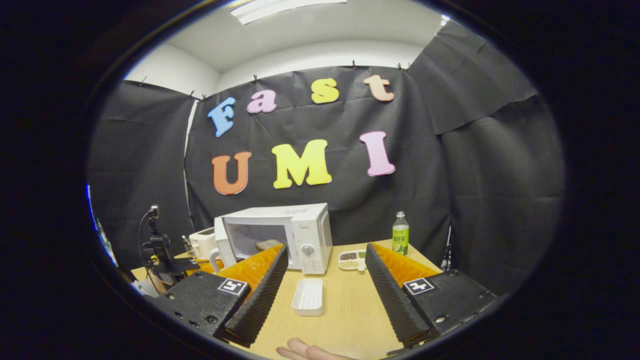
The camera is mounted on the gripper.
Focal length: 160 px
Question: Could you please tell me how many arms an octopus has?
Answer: An octopus has eight arms.

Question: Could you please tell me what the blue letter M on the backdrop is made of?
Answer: The letter M on the backdrop is actually yellow, not blue, and I can't be sure what it is made of.

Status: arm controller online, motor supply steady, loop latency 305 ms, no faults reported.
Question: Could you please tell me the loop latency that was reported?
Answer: 305 ms

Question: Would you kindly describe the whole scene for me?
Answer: This is a fisheye view of a wooden table with a white microwave, a green bottle and some small white containers on it. Black fabric hangs behind the table, with colourful letters spelling "Fast UMI". Two gripper jaws with black and orange parts reach in from the sides, and part of a hand shows at the bottom.

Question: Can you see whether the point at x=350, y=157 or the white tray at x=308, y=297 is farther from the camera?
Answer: point at x=350, y=157

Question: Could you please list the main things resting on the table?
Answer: Microwave, green bottle, white tray, small dish

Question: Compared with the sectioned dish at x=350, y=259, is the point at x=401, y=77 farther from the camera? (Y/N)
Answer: Y

